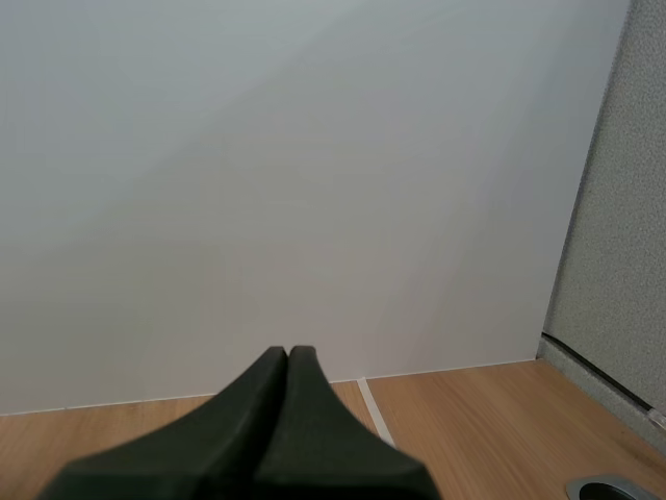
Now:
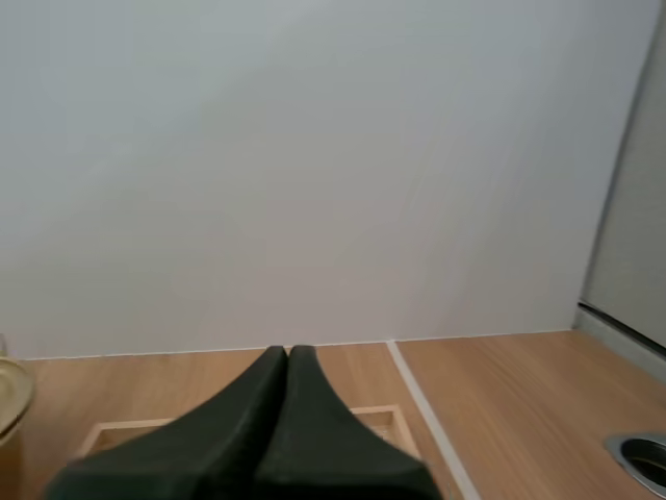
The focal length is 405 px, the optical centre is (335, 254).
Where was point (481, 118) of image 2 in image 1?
[449, 163]
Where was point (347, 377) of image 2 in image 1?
hidden
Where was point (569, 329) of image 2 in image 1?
[534, 359]
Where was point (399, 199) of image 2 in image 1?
[368, 241]
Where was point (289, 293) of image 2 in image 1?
[260, 334]
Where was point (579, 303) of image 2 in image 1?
[543, 333]
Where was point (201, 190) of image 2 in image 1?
[167, 237]
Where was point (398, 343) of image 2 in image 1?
[368, 381]
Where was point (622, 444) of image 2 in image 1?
[581, 488]
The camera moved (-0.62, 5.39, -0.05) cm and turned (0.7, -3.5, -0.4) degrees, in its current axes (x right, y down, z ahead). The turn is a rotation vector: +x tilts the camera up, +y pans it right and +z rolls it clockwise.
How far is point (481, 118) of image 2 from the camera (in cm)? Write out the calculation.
Same point in image 1: (449, 163)
Lens distortion: small
Without the rotation = (449, 163) rotated by (-0.7, 3.5, 0.4) degrees = (476, 167)
Shift in y = 167 - 118 = 49 px
Pixels from centre = 167 - 254 = -87 px
Depth = (focal length * move down - pixels from centre * move ahead) / shift = (405 * 5.39 - (-87) * (-0.05)) / 49 = (2182.95 - 4.35) / 49 = 2178.6 / 49 = 44.5 cm
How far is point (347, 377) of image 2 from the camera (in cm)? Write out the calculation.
Same point in image 1: hidden, so can't triangulate
Depth ≈ 42.1 cm
